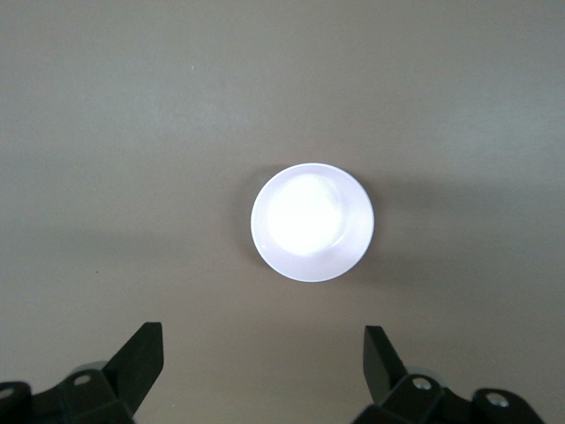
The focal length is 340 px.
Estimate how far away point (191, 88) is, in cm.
35.9
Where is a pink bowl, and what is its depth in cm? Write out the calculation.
Location: (312, 222)
Edges: (250, 223), (374, 223)
Size in pixels = 374 - 250 = 124 px
Real size ≈ 12.5 cm
Depth = focal length * real size / size in pixels = 340 * 12.5 / 124 = 34.3 cm
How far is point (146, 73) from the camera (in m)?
0.36
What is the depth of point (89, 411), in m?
0.08
